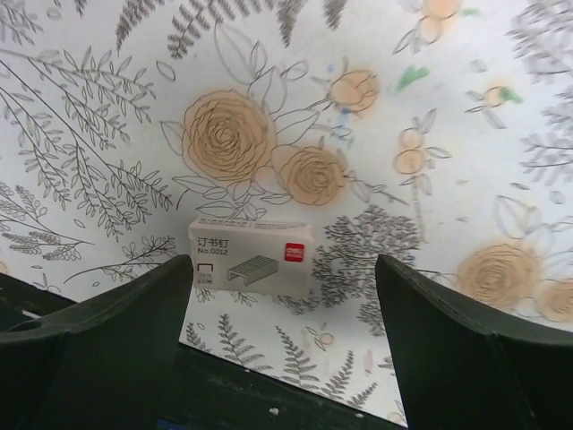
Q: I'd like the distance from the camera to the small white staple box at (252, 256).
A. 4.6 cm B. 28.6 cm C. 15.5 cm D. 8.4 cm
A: C
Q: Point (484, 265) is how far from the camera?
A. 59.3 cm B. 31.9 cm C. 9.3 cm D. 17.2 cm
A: D
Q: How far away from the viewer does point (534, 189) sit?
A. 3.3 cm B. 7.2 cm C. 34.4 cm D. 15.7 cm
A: D
